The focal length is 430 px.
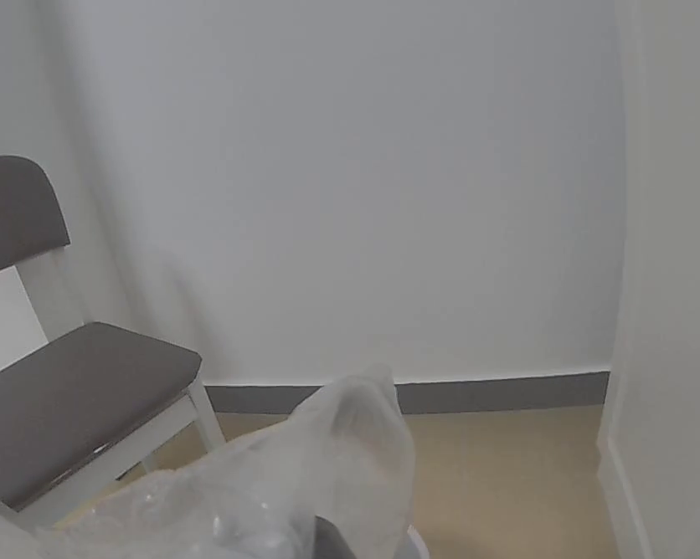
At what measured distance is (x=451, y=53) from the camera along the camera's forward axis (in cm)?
70.3

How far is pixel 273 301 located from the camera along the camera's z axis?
0.961 m

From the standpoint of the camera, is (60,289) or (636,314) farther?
(60,289)

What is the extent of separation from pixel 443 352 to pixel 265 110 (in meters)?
0.624

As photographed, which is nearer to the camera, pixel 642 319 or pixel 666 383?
pixel 666 383

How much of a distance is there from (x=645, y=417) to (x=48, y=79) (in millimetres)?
1292

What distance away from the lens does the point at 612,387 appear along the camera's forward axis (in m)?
0.653

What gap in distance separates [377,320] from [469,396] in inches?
11.14

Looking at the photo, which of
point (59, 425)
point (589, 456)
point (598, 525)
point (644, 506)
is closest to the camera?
point (59, 425)

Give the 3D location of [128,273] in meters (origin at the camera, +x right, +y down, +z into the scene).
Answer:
(-0.553, -0.019, 0.995)

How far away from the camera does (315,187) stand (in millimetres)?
840

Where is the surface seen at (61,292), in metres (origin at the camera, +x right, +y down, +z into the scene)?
(-0.557, 0.022, 0.725)

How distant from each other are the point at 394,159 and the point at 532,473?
0.666 m

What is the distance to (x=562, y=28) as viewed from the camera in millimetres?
652

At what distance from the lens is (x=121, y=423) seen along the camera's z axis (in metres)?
0.452

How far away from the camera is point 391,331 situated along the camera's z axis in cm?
94.5

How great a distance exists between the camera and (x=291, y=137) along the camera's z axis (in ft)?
2.646

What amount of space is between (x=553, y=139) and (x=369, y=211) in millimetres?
363

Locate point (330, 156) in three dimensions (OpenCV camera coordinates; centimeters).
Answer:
(-3.4, -23.3, 81.0)

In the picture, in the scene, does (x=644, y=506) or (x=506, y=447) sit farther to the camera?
(x=506, y=447)

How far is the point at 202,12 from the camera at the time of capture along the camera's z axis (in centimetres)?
72.5

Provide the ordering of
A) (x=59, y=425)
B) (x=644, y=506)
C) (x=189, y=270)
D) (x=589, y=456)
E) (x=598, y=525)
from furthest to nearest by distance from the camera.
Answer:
1. (x=189, y=270)
2. (x=589, y=456)
3. (x=598, y=525)
4. (x=644, y=506)
5. (x=59, y=425)

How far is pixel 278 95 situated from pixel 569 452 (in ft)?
3.005
